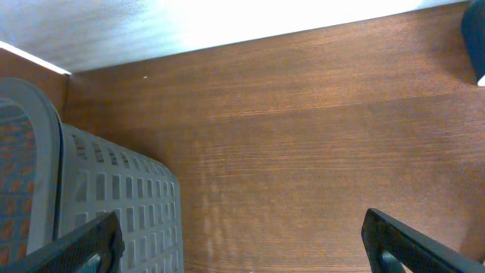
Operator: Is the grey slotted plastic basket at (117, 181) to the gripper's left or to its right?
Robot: left
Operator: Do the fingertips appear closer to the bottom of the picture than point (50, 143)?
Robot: yes
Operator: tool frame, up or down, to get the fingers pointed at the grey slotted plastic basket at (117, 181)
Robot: down
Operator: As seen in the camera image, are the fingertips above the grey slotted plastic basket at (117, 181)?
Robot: no
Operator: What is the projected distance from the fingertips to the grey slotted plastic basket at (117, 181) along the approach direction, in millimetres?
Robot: 161 millimetres
